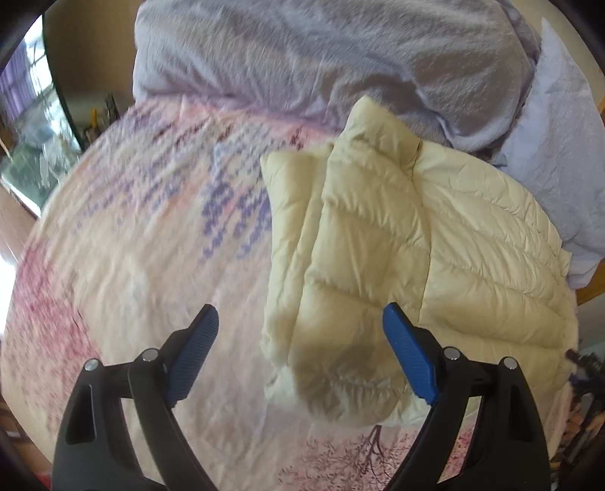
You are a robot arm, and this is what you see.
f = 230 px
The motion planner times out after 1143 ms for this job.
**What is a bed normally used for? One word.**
Sleeping

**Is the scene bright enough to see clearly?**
Yes, fairly well lit

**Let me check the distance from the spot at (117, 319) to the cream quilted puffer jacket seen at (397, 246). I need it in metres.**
0.217

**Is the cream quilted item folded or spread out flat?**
Loosely folded

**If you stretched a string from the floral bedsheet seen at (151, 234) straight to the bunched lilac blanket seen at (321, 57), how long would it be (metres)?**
0.247

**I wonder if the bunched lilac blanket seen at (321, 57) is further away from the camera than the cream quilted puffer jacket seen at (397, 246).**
yes

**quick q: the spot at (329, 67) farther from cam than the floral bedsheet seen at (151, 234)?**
yes

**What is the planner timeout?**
The planner timeout is 1143 ms.

